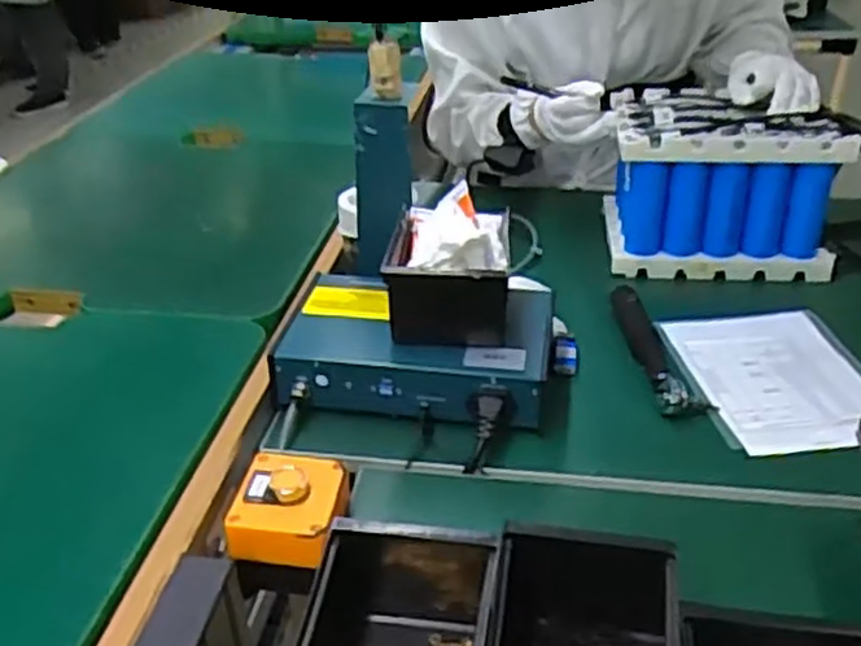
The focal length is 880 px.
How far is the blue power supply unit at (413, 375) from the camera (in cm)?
78.2
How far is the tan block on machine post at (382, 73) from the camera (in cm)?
84.4
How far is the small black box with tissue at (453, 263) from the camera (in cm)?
77.1
